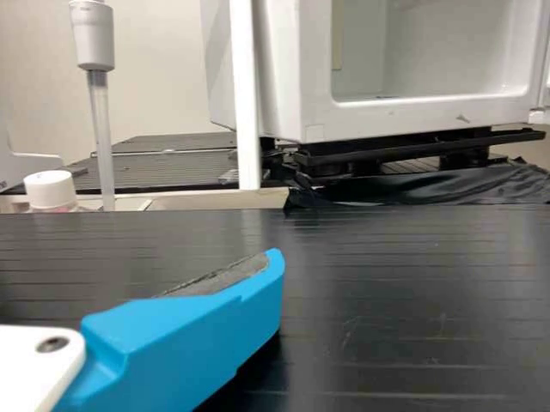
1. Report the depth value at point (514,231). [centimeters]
Measured from the camera, point (514,231) is 25.8 cm away.
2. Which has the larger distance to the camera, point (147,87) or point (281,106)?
Depth comparison of point (147,87) and point (281,106): the farther is point (147,87).
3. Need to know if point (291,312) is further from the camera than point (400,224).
nope
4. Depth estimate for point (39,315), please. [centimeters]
The distance between the camera and point (39,315) comes out to 18.6 cm.
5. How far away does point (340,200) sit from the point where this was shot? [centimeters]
The scene depth at point (340,200) is 36.6 cm.
